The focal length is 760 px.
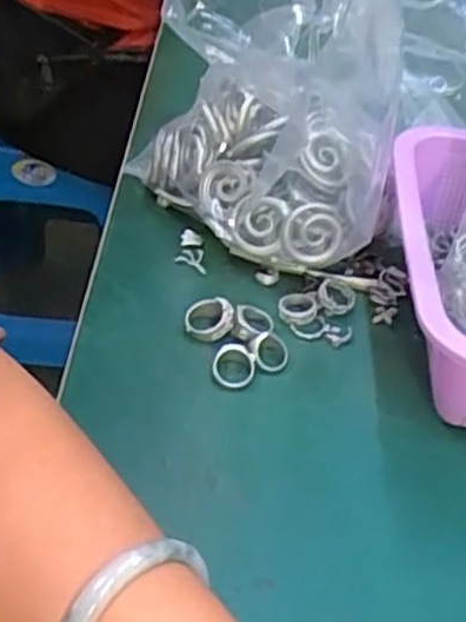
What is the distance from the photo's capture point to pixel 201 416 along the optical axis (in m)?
0.400

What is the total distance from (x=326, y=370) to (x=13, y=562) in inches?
8.68

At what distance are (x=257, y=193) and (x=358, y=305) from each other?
0.312 ft

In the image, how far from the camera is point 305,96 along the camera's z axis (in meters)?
0.470

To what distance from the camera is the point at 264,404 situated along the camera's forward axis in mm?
412

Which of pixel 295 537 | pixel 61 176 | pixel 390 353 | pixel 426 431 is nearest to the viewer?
pixel 295 537

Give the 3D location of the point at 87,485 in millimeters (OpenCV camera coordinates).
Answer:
(-55, 67, 294)

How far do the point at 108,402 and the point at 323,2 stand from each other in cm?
25.4

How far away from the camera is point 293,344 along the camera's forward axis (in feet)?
1.479

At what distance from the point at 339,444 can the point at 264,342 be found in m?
0.076

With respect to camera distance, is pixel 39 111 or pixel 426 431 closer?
pixel 426 431

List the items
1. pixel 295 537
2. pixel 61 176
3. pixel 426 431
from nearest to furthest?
1. pixel 295 537
2. pixel 426 431
3. pixel 61 176

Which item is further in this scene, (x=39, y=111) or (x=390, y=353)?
(x=39, y=111)

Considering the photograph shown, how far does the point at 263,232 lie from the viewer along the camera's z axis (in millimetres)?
477

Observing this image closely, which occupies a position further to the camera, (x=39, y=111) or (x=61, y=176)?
(x=61, y=176)

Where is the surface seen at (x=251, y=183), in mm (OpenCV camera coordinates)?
(12, -80, 485)

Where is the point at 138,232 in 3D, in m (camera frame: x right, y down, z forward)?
(-0.063, -0.052, 0.517)

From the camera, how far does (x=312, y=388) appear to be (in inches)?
16.78

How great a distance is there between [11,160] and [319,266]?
0.690m

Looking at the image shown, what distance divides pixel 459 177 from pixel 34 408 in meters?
0.323

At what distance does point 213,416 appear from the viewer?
0.400 metres

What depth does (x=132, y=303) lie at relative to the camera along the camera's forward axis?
461mm

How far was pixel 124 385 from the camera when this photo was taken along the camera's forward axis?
0.410 metres
